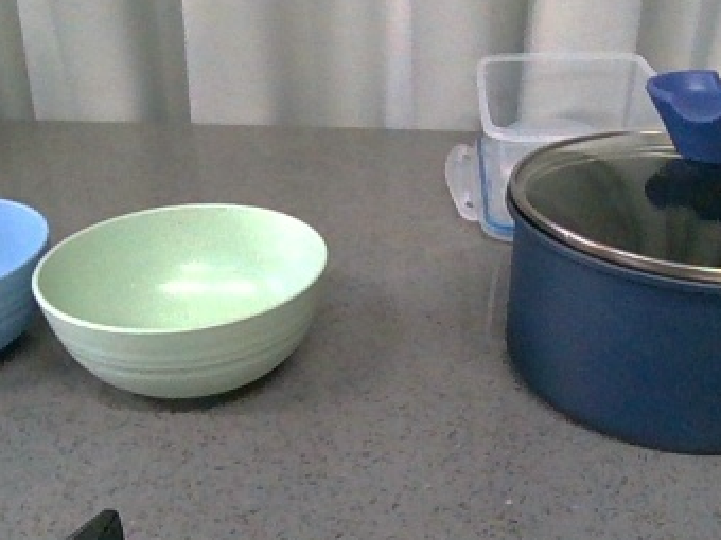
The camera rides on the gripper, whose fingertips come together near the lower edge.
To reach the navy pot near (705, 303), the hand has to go right.
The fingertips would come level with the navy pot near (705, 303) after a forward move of 20.6 cm.
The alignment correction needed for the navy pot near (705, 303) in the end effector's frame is 11.0 cm to the right and 7.5 cm down.
